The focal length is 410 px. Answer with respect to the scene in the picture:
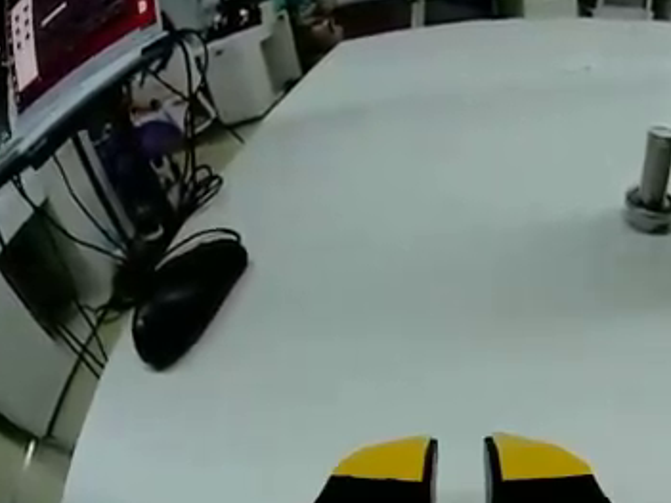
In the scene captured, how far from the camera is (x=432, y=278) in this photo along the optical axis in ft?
0.779

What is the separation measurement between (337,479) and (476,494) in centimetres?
8.5

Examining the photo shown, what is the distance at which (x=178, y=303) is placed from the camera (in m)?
0.263

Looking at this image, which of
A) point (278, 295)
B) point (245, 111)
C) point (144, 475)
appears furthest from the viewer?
point (245, 111)

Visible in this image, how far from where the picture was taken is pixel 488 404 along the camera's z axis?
0.536 feet

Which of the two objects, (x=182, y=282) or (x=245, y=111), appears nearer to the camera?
(x=182, y=282)

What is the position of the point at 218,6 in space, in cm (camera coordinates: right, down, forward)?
(-164.8, -291.8, 421.0)

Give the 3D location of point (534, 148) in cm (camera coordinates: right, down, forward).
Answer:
(17.3, -9.5, 32.1)

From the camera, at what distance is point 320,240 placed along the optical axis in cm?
30.5

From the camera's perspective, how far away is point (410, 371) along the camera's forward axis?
0.192 meters

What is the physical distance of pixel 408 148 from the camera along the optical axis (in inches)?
15.07

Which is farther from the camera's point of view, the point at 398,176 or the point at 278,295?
the point at 398,176

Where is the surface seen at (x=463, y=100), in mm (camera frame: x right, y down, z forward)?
(148, -186, 451)

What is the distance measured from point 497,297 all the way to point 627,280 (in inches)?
3.07

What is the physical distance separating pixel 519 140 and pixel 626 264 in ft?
0.606

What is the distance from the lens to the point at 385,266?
0.848 ft

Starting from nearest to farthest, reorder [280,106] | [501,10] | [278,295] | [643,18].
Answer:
[278,295] → [280,106] → [643,18] → [501,10]

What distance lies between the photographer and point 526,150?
32.1 centimetres

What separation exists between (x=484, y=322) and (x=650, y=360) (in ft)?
0.295

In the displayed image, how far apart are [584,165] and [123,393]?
39.6 cm

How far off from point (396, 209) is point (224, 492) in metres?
0.227

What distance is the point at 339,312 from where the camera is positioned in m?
0.241

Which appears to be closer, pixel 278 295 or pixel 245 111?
pixel 278 295
